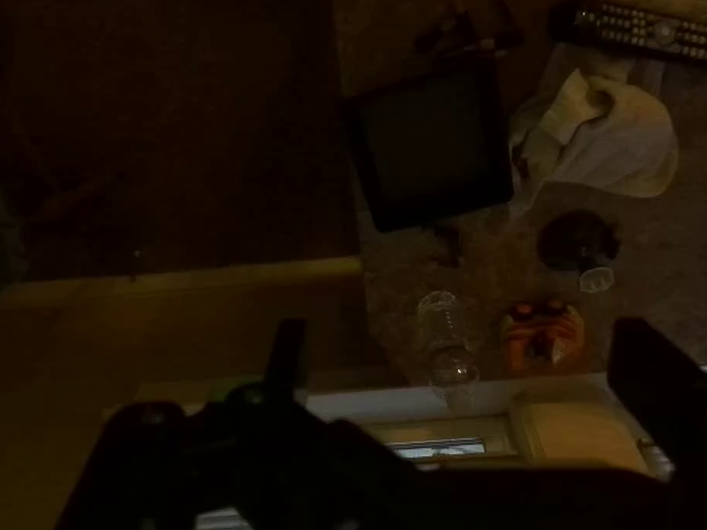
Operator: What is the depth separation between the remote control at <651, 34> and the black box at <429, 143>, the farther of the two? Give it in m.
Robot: 0.099m
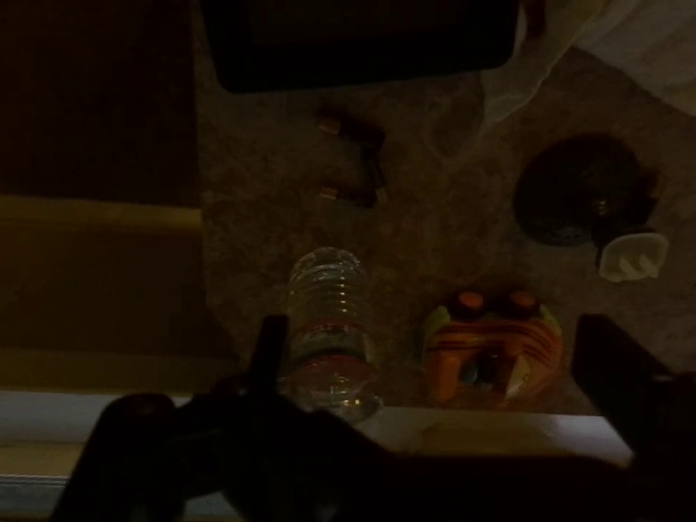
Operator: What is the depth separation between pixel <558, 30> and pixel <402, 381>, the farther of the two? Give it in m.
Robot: 0.209m
